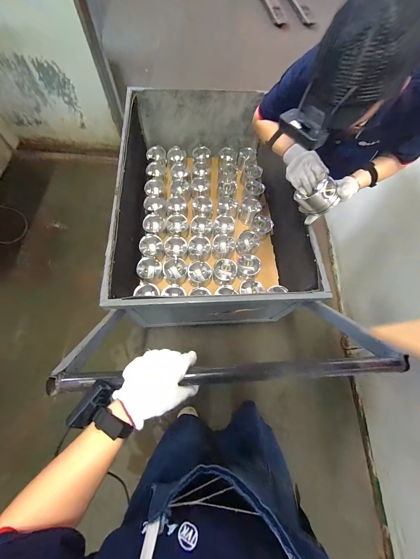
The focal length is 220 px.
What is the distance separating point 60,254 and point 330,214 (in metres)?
2.12

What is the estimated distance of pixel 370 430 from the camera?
113.5 centimetres

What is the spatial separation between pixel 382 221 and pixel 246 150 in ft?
2.84

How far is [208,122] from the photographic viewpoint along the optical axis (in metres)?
1.25

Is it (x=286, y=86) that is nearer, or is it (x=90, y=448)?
(x=90, y=448)

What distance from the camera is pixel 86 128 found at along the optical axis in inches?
64.04

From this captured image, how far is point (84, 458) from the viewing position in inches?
12.41

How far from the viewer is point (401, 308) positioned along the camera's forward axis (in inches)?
40.44

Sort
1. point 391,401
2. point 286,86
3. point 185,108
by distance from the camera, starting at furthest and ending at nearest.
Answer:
point 185,108, point 391,401, point 286,86

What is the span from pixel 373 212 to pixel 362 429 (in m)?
1.16

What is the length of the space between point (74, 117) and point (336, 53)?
183.1 cm

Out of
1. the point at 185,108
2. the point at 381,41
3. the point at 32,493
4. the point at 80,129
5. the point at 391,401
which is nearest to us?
the point at 32,493

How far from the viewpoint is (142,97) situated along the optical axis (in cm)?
111.6

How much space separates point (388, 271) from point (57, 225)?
215.3 centimetres

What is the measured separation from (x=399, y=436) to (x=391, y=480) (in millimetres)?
211

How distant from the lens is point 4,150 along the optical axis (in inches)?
45.88

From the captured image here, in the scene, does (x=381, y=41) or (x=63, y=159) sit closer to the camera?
(x=381, y=41)

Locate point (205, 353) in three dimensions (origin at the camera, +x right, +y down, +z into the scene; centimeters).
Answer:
(-2.5, 44.8, 133.4)

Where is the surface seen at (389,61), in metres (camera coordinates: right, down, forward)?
(0.299, -0.363, 0.368)

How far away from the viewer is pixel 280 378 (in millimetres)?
1359

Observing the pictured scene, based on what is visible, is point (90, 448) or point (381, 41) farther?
point (381, 41)

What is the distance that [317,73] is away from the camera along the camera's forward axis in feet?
1.41

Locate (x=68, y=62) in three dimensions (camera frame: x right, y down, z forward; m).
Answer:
(-0.833, -1.281, 1.301)
